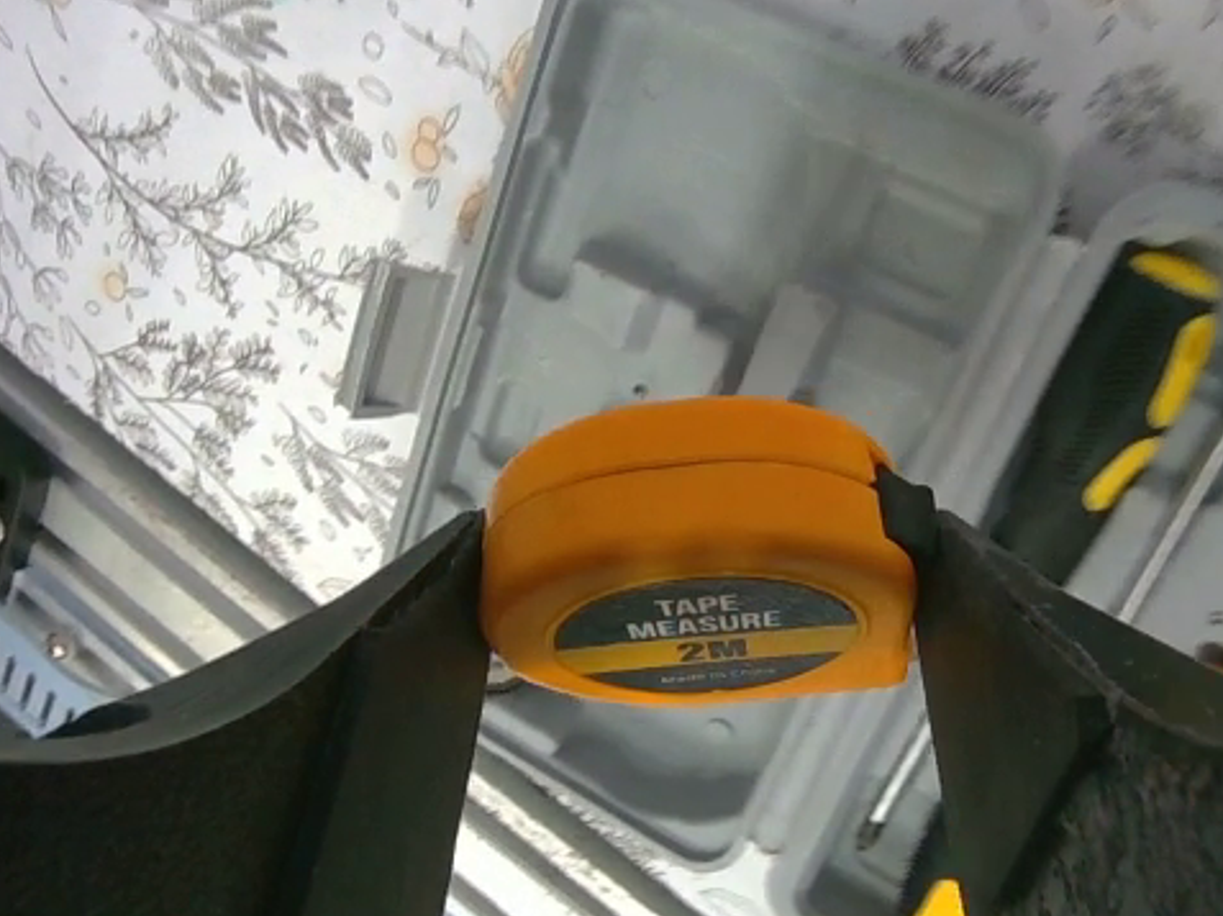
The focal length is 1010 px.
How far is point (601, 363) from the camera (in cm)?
24.9
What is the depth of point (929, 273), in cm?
22.3
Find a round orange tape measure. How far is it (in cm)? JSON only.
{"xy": [688, 550], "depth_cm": 11.3}
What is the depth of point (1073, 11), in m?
0.206
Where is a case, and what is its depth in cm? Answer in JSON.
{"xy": [739, 203], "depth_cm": 23.5}
